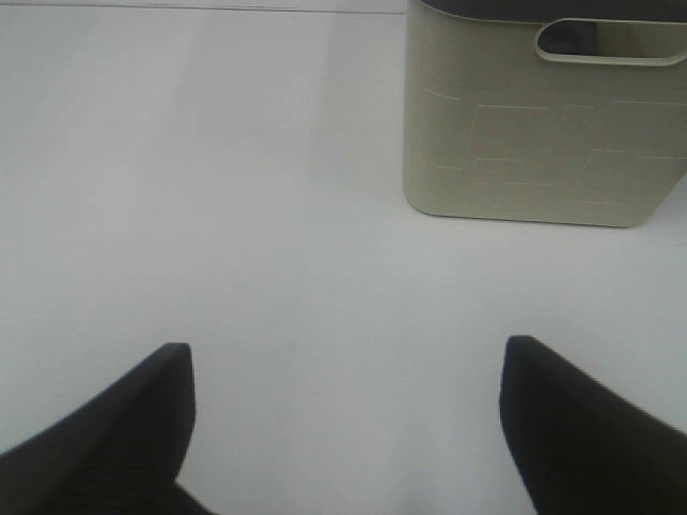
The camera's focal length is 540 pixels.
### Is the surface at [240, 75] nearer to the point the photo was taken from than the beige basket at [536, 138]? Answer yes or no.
No.

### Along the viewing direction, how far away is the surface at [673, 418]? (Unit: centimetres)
The depth is 37 centimetres.

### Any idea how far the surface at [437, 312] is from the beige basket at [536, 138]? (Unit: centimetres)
approx 15 centimetres

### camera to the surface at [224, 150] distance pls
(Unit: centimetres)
53 centimetres from the camera.

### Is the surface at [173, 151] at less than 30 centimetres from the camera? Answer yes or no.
No.

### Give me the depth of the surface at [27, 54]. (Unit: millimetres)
That's 630 millimetres.

